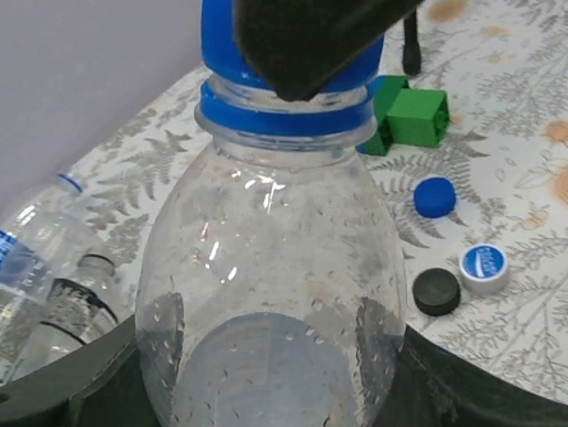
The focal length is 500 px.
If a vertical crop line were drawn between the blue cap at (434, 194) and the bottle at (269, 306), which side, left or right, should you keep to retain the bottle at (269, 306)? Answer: Left
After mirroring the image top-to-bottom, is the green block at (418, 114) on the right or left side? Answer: Right
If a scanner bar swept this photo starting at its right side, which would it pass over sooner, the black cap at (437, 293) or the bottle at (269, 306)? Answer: The black cap
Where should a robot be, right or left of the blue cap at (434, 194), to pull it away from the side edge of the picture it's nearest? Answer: Left
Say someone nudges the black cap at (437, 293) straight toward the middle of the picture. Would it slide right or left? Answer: Left
